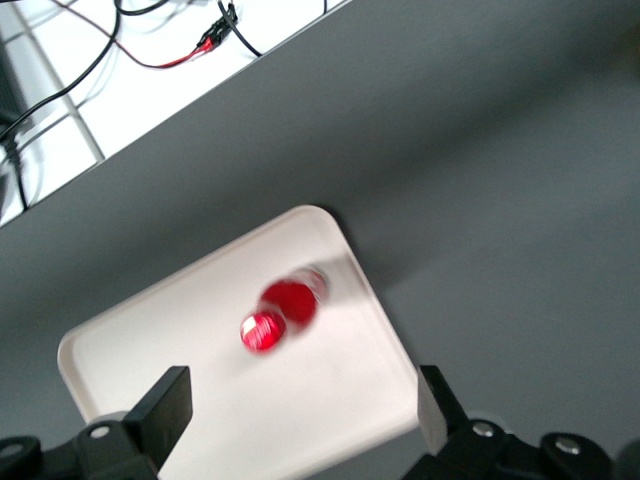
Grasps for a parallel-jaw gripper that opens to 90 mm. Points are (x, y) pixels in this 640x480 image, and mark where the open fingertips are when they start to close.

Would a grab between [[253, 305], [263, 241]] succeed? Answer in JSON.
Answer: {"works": false, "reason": "finger_hits_object"}

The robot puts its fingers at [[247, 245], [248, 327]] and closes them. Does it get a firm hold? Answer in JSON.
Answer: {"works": false, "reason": "finger_hits_object"}

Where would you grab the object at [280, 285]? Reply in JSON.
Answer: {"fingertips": [[256, 290], [302, 338]]}

